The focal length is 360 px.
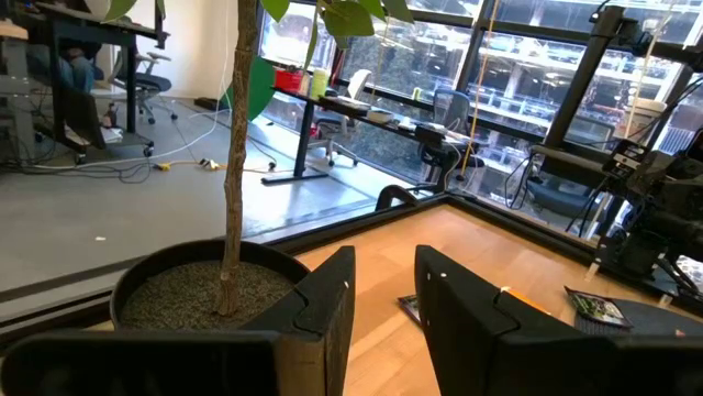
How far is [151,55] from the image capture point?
448.5 centimetres

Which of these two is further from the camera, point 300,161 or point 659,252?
point 300,161

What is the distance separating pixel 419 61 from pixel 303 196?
7.682 feet

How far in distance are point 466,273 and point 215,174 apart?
346.7cm

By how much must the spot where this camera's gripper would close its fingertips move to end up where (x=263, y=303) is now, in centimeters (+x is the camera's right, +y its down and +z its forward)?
(-7.2, 4.9, 12.9)

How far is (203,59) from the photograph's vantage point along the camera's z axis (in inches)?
198.06

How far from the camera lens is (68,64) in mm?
2909

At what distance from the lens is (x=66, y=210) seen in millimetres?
2175

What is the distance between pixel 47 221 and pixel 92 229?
25.3cm

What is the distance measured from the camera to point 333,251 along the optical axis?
0.498m

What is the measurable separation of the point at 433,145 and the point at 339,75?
3186 mm

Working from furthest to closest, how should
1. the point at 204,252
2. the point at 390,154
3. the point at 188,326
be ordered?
1. the point at 390,154
2. the point at 204,252
3. the point at 188,326

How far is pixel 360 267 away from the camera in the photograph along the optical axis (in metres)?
0.474

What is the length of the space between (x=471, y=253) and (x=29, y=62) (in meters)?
3.803

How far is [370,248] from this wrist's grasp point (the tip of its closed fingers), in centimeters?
42.5

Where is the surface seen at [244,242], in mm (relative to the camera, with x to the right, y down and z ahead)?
(-85, 32, 274)

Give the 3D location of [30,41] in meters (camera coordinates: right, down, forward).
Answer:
(-2.510, -1.238, 2.726)

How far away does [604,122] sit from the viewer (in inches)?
115.75

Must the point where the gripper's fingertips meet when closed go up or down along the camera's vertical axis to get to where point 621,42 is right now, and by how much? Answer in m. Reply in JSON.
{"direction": "up", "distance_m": 0.479}

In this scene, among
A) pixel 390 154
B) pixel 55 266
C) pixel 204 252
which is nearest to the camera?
pixel 204 252

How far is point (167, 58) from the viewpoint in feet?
14.133

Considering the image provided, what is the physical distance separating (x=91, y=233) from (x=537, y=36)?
4018 millimetres

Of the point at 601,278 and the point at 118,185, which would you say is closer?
the point at 601,278

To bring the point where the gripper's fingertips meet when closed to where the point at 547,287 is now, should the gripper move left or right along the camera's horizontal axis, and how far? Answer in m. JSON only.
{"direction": "right", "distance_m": 0.288}

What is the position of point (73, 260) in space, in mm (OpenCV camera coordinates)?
(-1423, 296, 1776)

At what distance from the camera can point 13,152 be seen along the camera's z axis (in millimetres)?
2594

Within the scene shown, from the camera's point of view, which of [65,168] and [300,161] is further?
[300,161]
